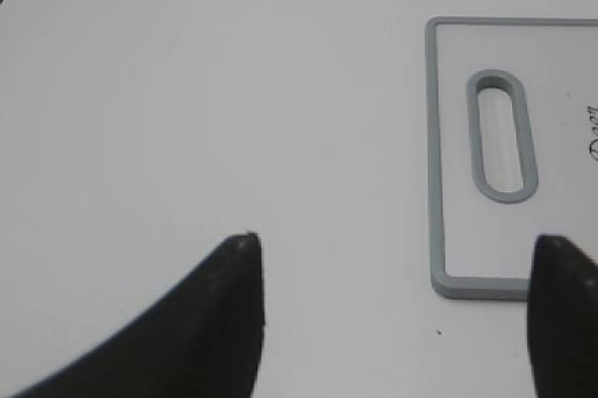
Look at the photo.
The side-to-side move that centers the gripper on the cutting board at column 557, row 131 is 11.2 centimetres right.
The forward distance from the fingertips along the approach axis to the cutting board is 31.2 centimetres.
